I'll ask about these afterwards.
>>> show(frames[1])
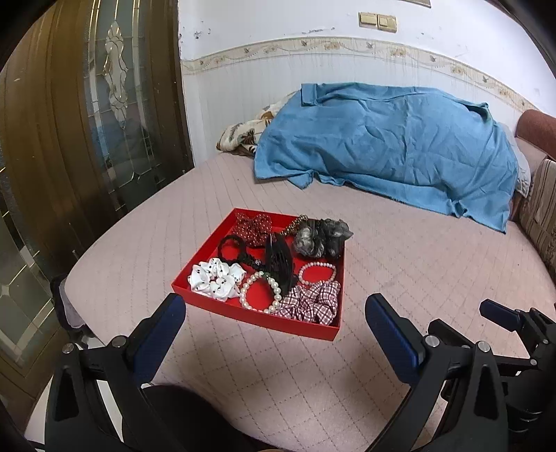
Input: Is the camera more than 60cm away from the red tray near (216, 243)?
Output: no
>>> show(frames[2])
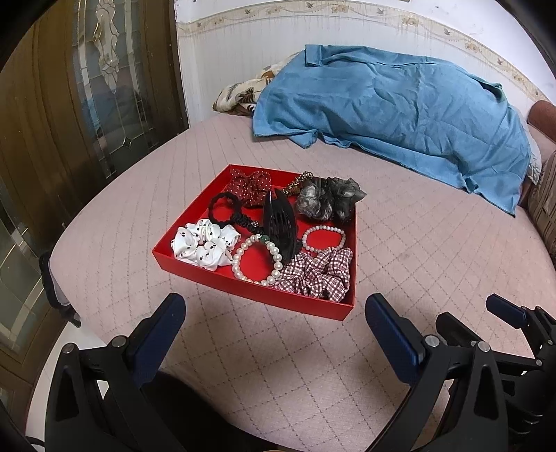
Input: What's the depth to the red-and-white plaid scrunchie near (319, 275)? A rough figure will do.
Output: 21cm
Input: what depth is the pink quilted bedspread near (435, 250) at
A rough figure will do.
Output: 28cm
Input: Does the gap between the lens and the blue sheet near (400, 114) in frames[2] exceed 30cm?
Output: yes
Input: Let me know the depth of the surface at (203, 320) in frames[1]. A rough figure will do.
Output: 27cm
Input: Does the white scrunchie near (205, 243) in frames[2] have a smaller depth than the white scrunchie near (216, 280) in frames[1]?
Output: yes
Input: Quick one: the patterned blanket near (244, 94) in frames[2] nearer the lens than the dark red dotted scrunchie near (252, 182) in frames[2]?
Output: no
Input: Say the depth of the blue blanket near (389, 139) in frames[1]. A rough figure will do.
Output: 54cm
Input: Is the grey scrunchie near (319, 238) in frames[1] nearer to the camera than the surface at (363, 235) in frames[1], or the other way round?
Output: the grey scrunchie near (319, 238) in frames[1]
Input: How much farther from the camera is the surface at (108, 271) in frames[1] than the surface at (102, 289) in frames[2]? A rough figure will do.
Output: 11cm
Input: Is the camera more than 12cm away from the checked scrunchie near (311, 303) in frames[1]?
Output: yes
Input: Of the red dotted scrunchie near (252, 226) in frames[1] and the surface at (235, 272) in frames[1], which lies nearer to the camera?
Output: the surface at (235, 272) in frames[1]
